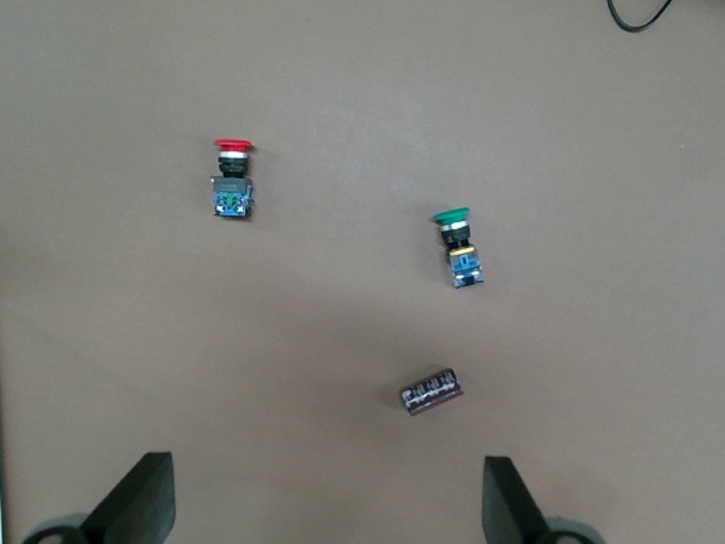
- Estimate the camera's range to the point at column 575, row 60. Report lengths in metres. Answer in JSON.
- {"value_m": 0.538}
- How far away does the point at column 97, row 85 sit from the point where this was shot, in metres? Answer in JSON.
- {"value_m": 0.559}
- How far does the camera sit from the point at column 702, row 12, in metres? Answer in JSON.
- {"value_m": 0.528}
